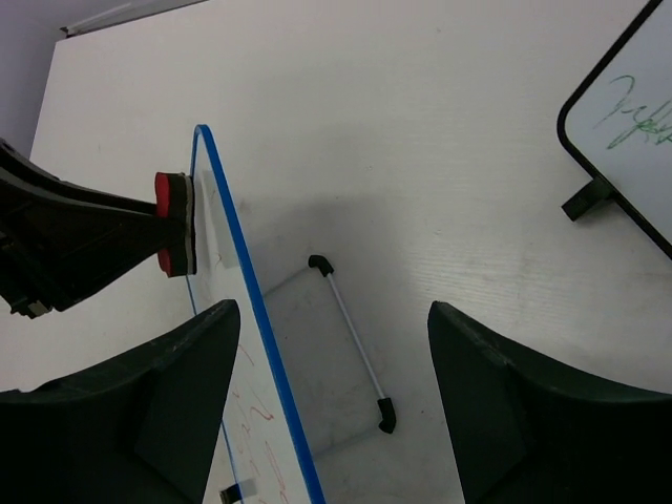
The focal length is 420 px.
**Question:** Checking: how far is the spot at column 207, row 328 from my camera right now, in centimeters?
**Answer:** Approximately 11.4 centimeters.

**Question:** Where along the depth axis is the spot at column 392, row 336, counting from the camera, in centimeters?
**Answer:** Approximately 32.6 centimeters.

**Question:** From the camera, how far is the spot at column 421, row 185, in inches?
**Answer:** Approximately 13.2 inches.

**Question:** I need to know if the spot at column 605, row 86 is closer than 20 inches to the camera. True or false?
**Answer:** True.

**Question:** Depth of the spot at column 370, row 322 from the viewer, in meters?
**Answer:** Approximately 0.337 meters.

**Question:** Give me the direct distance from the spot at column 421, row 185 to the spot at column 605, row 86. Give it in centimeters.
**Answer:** Approximately 13.8 centimeters.

